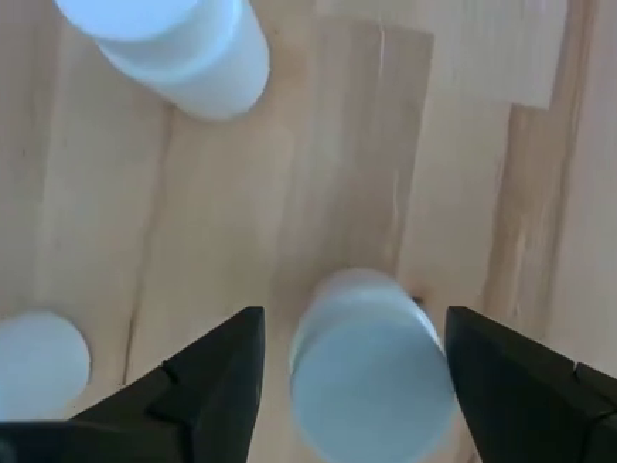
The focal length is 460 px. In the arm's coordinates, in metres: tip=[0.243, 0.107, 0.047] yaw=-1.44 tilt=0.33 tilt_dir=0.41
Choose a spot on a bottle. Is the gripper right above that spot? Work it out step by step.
Bottle: pixel (370, 374)
Spot straight below the gripper: (364, 330)
Gap right in the picture ≈ 0.001 m
Gap up in the picture ≈ -0.007 m
Picture right, in the arm's axes = (cos(yaw), sin(yaw)) = (cos(-1.44), sin(-1.44)) = (0.130, -0.991)
Picture up, in the arm's axes = (-sin(yaw), cos(yaw)) = (0.991, 0.130)
Move = gap right · picture right + gap up · picture up = 0.001 · (0.130, -0.991) + (-0.007) · (0.991, 0.130) = (-0.007, -0.002) m
Goal = tip + move = (0.243, 0.107) + (-0.007, -0.002) = (0.236, 0.105) m
Distance to move = √((-0.007)² + (-0.002)²) = 0.007 m
Lined up (within 0.02 m)? 0.007 < 0.02, so yes
